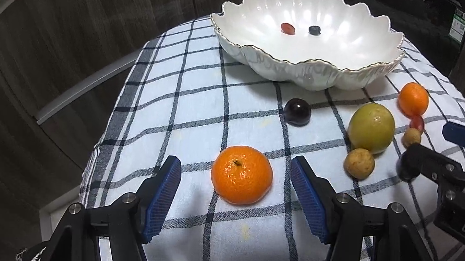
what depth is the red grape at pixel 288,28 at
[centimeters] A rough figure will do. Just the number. 32
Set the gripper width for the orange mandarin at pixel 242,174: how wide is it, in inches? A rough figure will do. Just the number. 2
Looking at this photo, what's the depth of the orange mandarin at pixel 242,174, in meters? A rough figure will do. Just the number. 0.13
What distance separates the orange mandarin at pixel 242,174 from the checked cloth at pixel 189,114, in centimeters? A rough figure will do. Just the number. 11
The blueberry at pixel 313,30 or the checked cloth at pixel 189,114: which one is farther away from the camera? blueberry
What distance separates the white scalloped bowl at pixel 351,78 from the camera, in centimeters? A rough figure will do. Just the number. 17
